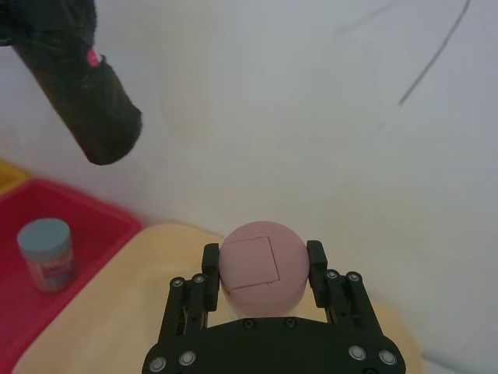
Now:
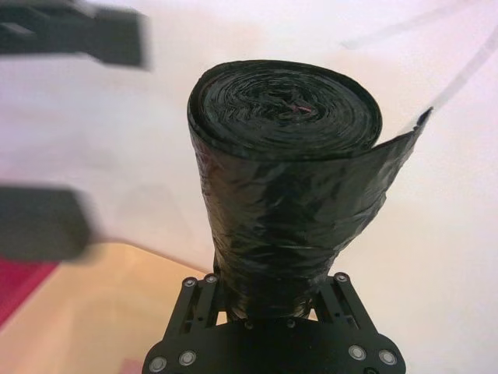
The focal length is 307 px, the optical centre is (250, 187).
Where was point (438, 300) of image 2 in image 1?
[470, 259]
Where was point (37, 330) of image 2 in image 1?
[120, 292]
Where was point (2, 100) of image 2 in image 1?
hidden
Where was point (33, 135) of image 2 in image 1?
hidden
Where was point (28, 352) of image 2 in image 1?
[114, 308]
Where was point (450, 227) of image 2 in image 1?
[466, 182]
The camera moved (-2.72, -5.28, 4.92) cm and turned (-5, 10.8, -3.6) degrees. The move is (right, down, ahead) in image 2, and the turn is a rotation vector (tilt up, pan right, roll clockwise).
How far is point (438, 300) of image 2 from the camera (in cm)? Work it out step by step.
In image 1: (470, 259)
Lens distortion: small
Without the rotation = (470, 259) rotated by (5, -10.8, 3.6) degrees = (386, 236)
Shift in y = 236 − 300 = -64 px
Pixels from centre = 236 − 187 = 49 px
Depth = (focal length × move down − pixels from centre × move ahead) ÷ shift = (307 × (-5.28) − 49 × 4.92) ÷ (-64) = (-1620.96 − 241.08) ÷ (-64) = -1862.04 ÷ (-64) = 29.1 cm
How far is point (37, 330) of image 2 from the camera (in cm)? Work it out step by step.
In image 1: (120, 292)
Lens distortion: small
Without the rotation = (120, 292) rotated by (5, -10.8, 3.6) degrees = (43, 261)
Shift in y = 261 − 330 = -69 px
Pixels from centre = 261 − 187 = 74 px
Depth = (focal length × move down − pixels from centre × move ahead) ÷ shift = (307 × (-5.28) − 74 × 4.92) ÷ (-69) = (-1620.96 − 364.08) ÷ (-69) = -1985.04 ÷ (-69) = 28.8 cm
